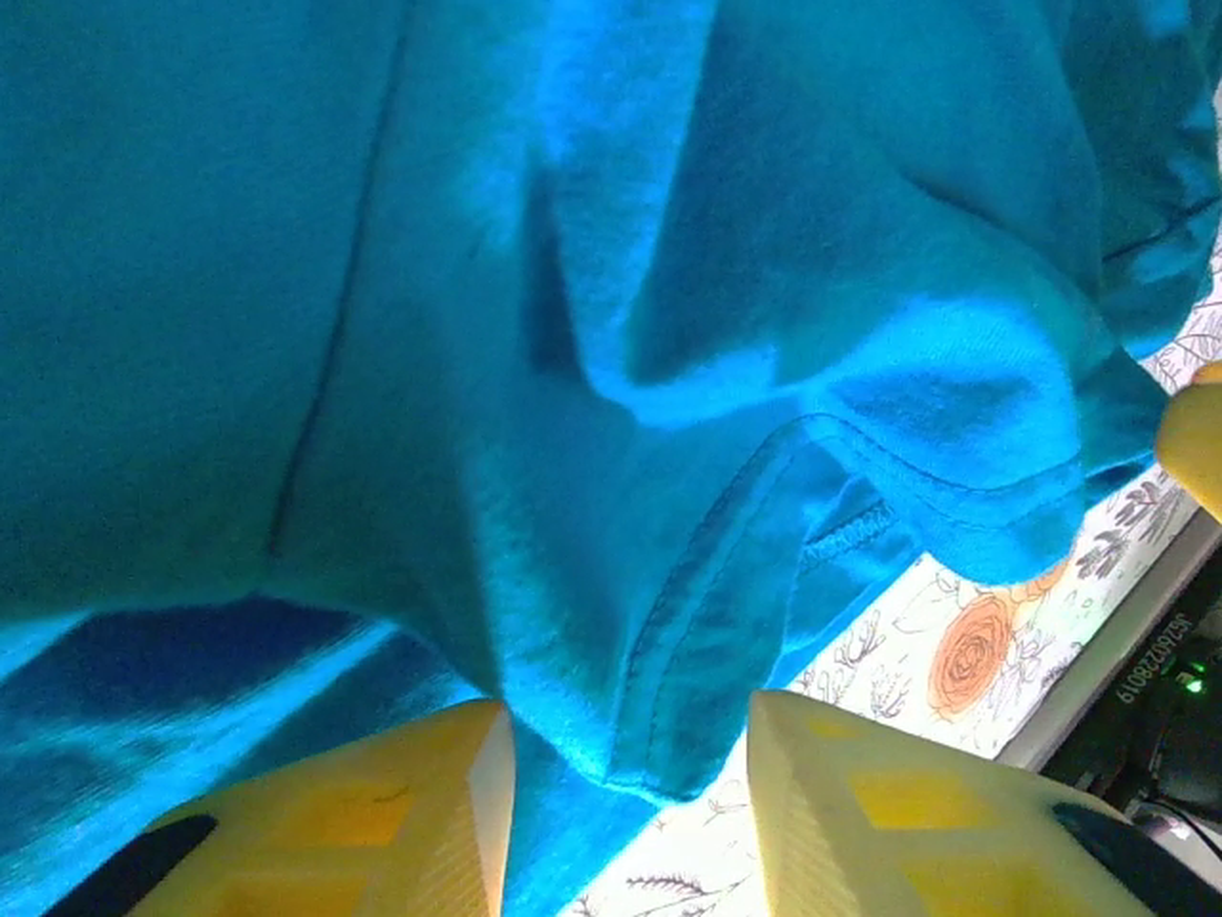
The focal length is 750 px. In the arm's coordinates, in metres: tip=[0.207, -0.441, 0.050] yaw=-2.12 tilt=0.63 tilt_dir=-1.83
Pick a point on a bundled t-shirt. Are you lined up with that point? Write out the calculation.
Bundled t-shirt: at (537, 354)
Spot straight below the gripper: (598, 703)
Error right in the picture ≈ -0.003 m
Error up in the picture ≈ 0.047 m
Picture right, in the arm's axes = (cos(yaw), sin(yaw)) = (cos(-2.12), sin(-2.12)) = (-0.522, -0.853)
Picture up, in the arm's axes = (-sin(yaw), cos(yaw)) = (0.853, -0.522)
Move = error right · picture right + error up · picture up = -0.003 · (-0.522, -0.853) + 0.047 · (0.853, -0.522) = (0.042, -0.022) m
Target = tip + move = (0.207, -0.441) + (0.042, -0.022) = (0.249, -0.463) m
Distance to move = √(0.042² + (-0.022)²) = 0.047 m
Lined up (within 0.02 m)? 0.047 ≥ 0.02, so no
